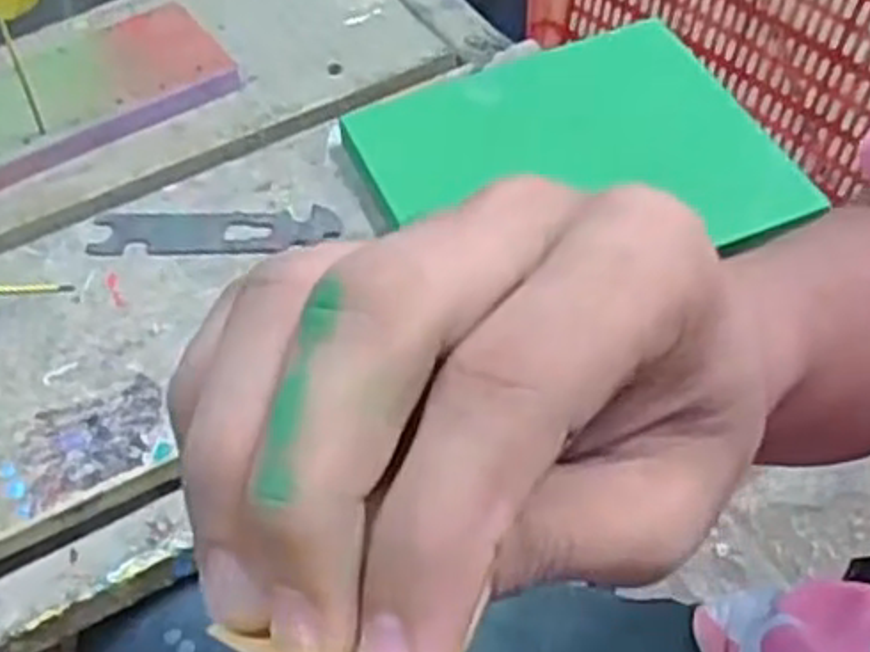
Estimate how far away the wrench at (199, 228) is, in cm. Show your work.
Edges: (95, 236), (343, 232)
Physical size across the line of sight ≈ 13.6 cm
Size in pixels = √((343 − 95)² + (236 − 232)²) = 248 px
Focal length ≈ 1100 px
Distance = focal length × physical size ÷ size in pixels = 1100 × 13.6 ÷ 248 = 60.3 cm
